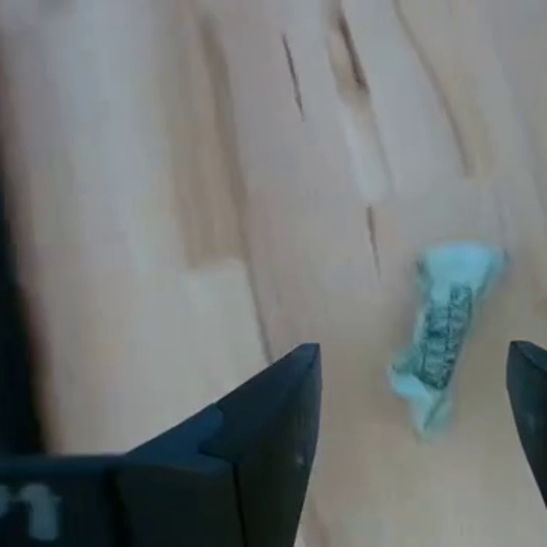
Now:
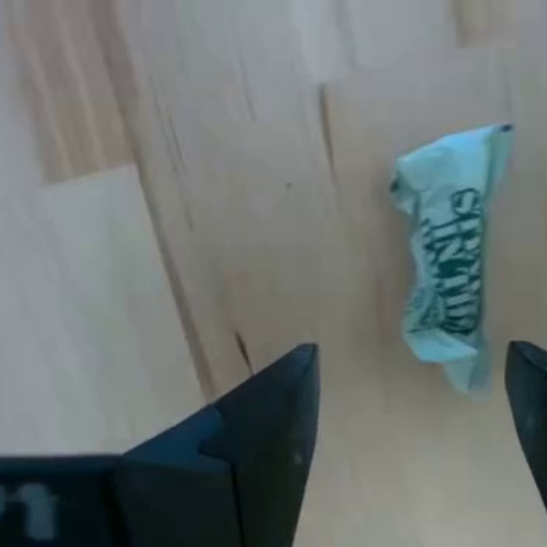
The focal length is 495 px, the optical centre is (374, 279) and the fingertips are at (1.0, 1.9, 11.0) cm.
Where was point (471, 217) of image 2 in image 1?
[459, 307]
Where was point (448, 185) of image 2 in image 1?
[451, 280]
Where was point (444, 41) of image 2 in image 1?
[454, 175]
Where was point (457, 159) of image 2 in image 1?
[458, 262]
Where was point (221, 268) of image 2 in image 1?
[298, 335]
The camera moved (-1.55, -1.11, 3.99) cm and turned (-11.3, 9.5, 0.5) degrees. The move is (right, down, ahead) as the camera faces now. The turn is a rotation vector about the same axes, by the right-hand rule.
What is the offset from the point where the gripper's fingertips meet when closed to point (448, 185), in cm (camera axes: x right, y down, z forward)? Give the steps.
Same point in image 1: (451, 280)
Lens distortion: small
Corrected for the turn = (451, 280) rotated by (11.3, -9.5, -0.5) degrees = (368, 181)
Shift in x = 368 - 448 = -80 px
Pixels from centre = 368 - 374 = -6 px
Depth = (focal length × move right - pixels from centre × move ahead) / shift = (495 × (-1.55) - (-6) × 3.99) / (-80) = (-767.25 - (-23.94)) / (-80) = -743.31 / (-80) = 9.3 cm
Right of the camera = (x - centre x) × depth / focal length = (448 - 374) × 9.3 / 495 = 1.4 cm
Down from the camera = (y - centre y) × depth / focal length = (185 - 279) × 9.3 / 495 = -1.8 cm
Offset = (right, down, depth) - fingertips = (1.4, -1.8, 9.3) - (1.0, 1.9, 11.0) = (0.4, -3.7, -1.7) cm
If I closed now, would that point be between the fingertips? no
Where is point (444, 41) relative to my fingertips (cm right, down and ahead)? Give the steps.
Same point in image 1: (454, 175)
Lens distortion: small
Corrected for the turn = (454, 175) rotated by (11.3, -9.5, -0.5) degrees = (372, 69)
Shift in x = 372 - 444 = -72 px
Pixels from centre = 372 - 374 = -2 px
Depth = (focal length × move right - pixels from centre × move ahead) / shift = (495 × (-1.55) - (-2) × 3.99) / (-72) = (-767.25 - (-7.98)) / (-72) = -759.27 / (-72) = 10.5 cm
Right of the camera = (x - centre x) × depth / focal length = (444 - 374) × 10.5 / 495 = 1.5 cm
Down from the camera = (y - centre y) × depth / focal length = (41 - 279) × 10.5 / 495 = -5.0 cm
Offset = (right, down, depth) - fingertips = (1.5, -5.0, 10.5) - (1.0, 1.9, 11.0) = (0.5, -6.9, -0.5) cm
If I closed now, would that point be between the fingertips? no
